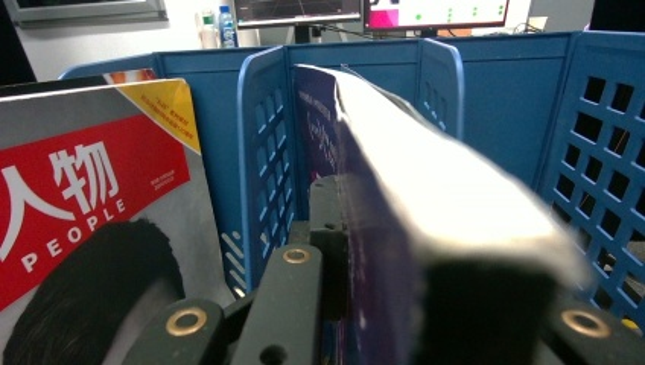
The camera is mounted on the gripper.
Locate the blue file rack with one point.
(x=266, y=114)
